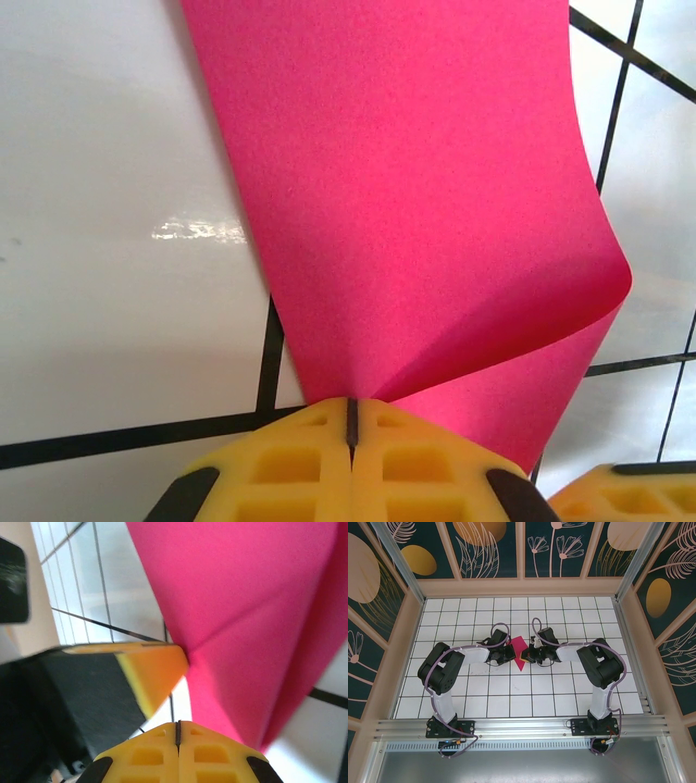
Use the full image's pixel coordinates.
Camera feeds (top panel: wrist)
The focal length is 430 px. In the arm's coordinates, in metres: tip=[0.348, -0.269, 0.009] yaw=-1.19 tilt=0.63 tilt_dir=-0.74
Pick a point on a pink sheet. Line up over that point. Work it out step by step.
Pink sheet: at (414, 218)
Going straight down, the gripper lands at: (351, 419)
Gap right in the picture ≈ 0.015 m
Gap up in the picture ≈ 0.043 m
Picture right, in the arm's axes = (cos(yaw), sin(yaw)) = (cos(-1.19), sin(-1.19)) = (0.372, -0.928)
Picture up, in the arm's axes = (-sin(yaw), cos(yaw)) = (0.928, 0.372)
Move = gap right × picture right + gap up × picture up = 0.015 × (0.372, -0.928) + 0.043 × (0.928, 0.372) = (0.045, 0.002) m
New position = tip + move = (0.348, -0.269) + (0.045, 0.002) = (0.393, -0.267) m
Length of the move = √(0.045² + 0.002²) = 0.045 m
Already lined up (within 0.02 m)? 0.045 ≥ 0.02, so no
